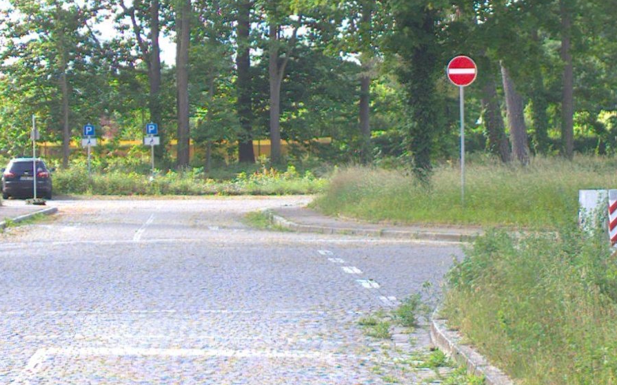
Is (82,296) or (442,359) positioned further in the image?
(82,296)

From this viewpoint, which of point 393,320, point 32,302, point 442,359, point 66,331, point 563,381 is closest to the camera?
point 563,381

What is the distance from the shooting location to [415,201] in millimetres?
50015

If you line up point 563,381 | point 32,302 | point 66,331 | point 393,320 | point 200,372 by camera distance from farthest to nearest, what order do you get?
point 32,302 → point 393,320 → point 66,331 → point 200,372 → point 563,381

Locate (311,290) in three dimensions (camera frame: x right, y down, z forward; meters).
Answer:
(0.03, 1.06, 25.45)

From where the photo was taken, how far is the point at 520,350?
1651 cm

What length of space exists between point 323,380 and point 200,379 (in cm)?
85

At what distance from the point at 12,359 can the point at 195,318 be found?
4.39 m

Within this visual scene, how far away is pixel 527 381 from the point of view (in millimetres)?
15526

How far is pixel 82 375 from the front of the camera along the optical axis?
15.9 meters

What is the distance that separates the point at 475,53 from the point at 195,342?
108ft

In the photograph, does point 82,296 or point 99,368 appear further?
point 82,296

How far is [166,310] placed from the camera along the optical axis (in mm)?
22162

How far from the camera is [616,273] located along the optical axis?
1726cm

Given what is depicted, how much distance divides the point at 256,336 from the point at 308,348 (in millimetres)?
1030

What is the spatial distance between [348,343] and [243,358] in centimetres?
184

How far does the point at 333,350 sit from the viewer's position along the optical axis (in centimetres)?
1824

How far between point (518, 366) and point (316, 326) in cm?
465

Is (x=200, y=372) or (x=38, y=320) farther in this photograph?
(x=38, y=320)

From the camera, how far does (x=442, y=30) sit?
169 ft

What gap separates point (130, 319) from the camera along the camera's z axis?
20.8 metres

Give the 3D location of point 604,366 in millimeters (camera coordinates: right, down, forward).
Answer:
(1680, 981, 13527)

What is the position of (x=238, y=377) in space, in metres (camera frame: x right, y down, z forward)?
(-0.48, 1.24, 15.98)
